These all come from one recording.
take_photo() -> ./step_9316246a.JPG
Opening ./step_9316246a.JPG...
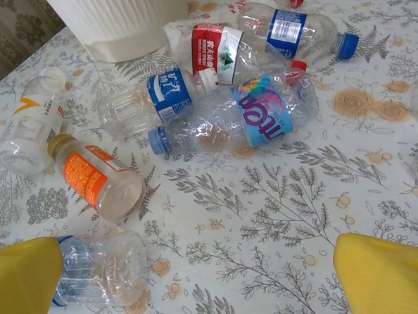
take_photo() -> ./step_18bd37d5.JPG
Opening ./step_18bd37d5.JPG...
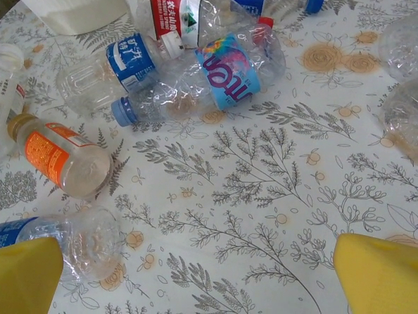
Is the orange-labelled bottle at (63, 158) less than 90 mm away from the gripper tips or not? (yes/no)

No.

